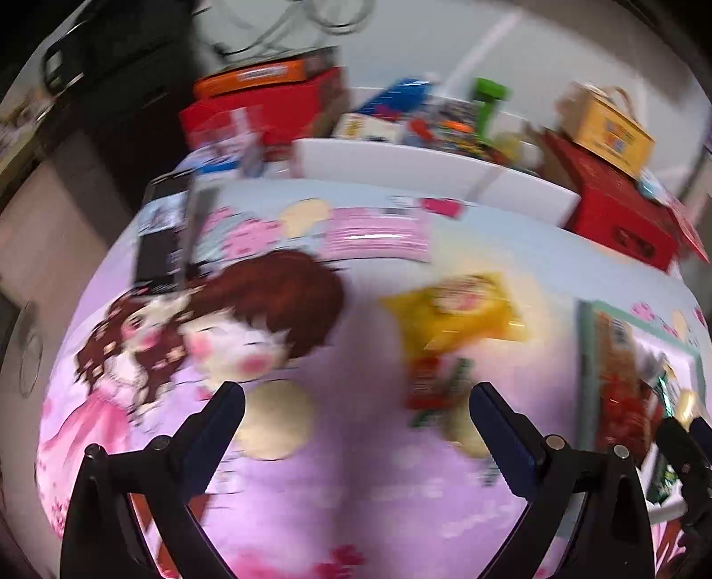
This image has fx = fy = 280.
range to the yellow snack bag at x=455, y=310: 0.18 m
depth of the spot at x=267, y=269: 0.26 m
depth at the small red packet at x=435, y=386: 0.18 m
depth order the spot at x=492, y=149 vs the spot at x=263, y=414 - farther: The spot at x=492, y=149
